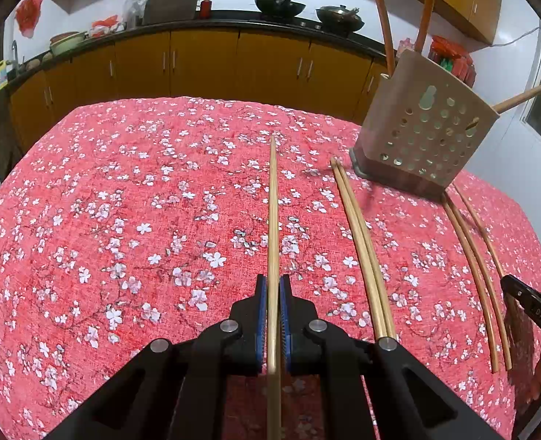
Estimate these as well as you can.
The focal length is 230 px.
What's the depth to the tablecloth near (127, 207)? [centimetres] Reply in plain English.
The range from the camera to the tablecloth near (127, 207) is 14.8 cm.

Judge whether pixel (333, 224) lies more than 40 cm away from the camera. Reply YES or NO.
NO.

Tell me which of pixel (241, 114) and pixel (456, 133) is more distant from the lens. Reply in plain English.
Of pixel (241, 114) and pixel (456, 133), the one farther from the camera is pixel (241, 114).

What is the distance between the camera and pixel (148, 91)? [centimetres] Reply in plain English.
Pixel (148, 91) is at a depth of 106.9 cm.

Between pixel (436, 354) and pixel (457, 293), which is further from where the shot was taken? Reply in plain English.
Out of pixel (457, 293) and pixel (436, 354), the one further from the camera is pixel (457, 293).

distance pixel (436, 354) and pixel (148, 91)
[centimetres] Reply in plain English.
The straight-line distance between pixel (436, 354) and pixel (148, 91) is 156.1 cm.

